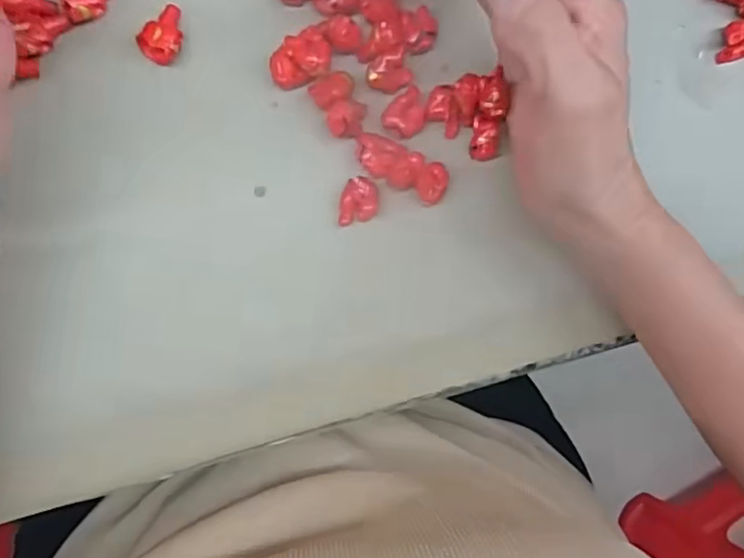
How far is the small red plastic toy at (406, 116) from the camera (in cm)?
30.6
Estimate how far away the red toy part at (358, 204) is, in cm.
30.3
